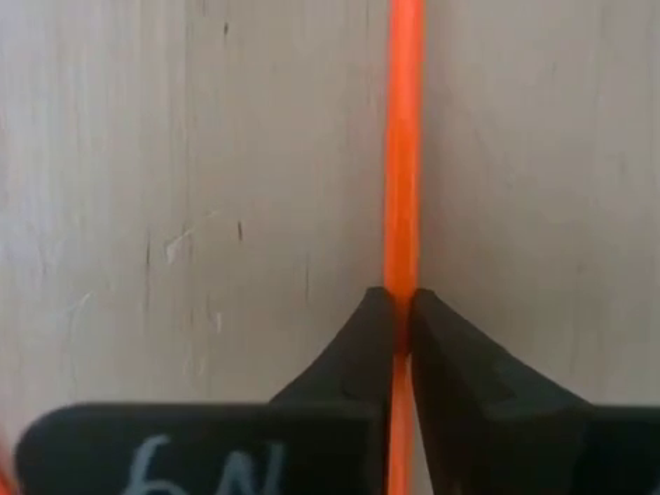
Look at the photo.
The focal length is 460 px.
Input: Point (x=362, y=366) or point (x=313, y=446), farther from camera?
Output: Point (x=362, y=366)
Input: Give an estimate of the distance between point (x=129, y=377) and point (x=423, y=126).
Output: 9.6 centimeters
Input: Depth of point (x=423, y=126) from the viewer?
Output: 9.9 centimeters
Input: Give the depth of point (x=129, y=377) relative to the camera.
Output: 12.0 centimeters
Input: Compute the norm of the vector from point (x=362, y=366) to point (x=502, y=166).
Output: 5.7 centimeters
